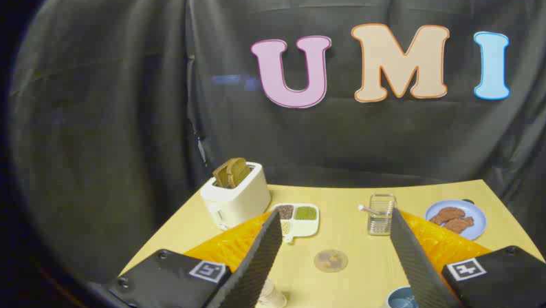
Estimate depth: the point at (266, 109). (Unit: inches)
I'd say 33.8 inches.

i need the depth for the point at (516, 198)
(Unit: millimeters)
Looks like 565 millimeters.

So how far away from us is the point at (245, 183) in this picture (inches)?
Looks like 24.5 inches.

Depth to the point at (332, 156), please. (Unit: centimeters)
Maybe 85.7 centimeters.

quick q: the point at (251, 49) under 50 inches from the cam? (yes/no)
yes

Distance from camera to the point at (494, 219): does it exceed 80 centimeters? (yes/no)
no

